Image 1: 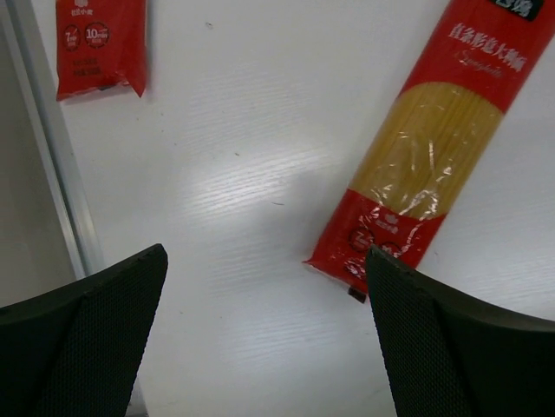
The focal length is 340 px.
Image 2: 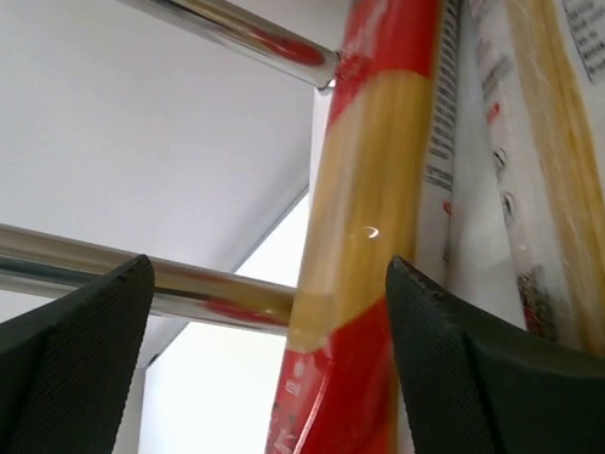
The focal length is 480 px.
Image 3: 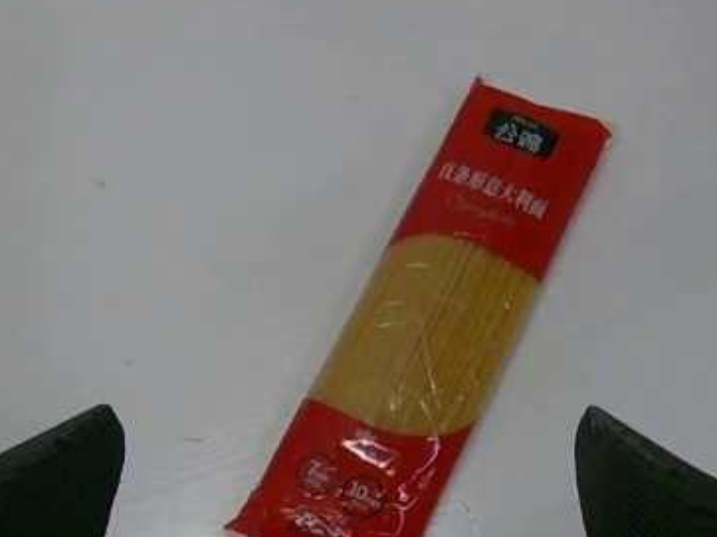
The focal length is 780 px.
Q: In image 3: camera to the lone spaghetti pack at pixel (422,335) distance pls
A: I'd estimate 387 mm.
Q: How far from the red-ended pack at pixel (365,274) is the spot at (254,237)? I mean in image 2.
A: About 392 mm, straight-line.
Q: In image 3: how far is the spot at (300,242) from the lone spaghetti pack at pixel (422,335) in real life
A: It comes to 98 mm.
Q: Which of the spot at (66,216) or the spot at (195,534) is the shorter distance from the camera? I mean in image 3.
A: The closer one is the spot at (195,534).
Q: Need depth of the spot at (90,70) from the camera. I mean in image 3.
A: Maybe 500 mm.
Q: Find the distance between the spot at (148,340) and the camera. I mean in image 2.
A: Depth: 771 mm.
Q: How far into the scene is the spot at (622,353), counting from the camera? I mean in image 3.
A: It's roughly 404 mm from the lens.
